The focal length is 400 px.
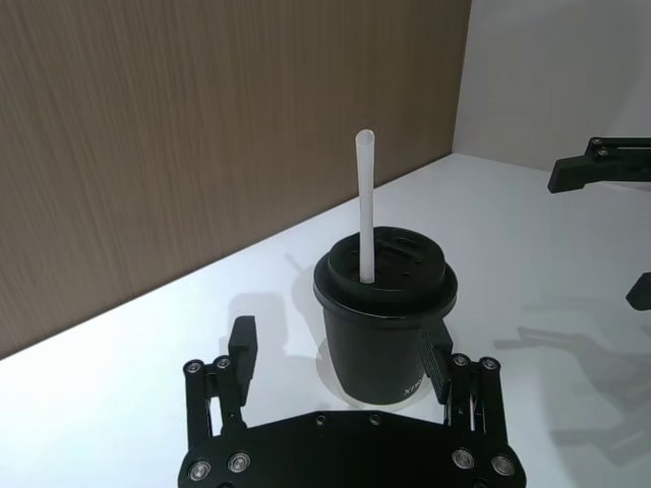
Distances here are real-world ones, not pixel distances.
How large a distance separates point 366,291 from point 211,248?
0.876 ft

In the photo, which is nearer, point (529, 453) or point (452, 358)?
point (452, 358)

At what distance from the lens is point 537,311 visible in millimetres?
373

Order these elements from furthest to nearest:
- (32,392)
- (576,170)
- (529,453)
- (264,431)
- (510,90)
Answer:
(510,90) > (32,392) > (529,453) > (576,170) > (264,431)

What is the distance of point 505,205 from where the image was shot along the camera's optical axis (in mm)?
596

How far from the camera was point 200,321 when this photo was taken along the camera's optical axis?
14.08 inches

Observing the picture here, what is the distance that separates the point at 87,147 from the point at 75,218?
0.059 meters

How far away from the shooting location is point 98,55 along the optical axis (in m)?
0.298

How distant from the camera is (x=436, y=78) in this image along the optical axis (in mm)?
672

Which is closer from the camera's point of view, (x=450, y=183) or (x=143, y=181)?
(x=143, y=181)

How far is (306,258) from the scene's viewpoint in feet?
1.479

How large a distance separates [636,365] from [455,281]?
203 mm

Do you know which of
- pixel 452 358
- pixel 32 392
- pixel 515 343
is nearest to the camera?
pixel 452 358

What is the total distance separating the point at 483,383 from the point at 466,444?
0.031 m

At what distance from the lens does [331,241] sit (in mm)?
484

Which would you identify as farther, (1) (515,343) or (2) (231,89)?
(2) (231,89)

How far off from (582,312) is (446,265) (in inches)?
8.56

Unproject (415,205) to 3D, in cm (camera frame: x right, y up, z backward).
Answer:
(13.3, 5.8, -58.4)

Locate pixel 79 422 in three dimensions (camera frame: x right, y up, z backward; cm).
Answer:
(-16.6, -12.0, -26.9)

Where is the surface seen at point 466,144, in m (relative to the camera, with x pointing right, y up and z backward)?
(0.278, 0.198, -0.782)

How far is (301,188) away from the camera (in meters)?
0.520

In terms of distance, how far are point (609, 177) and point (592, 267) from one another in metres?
0.284

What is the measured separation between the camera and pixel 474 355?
1.053 ft
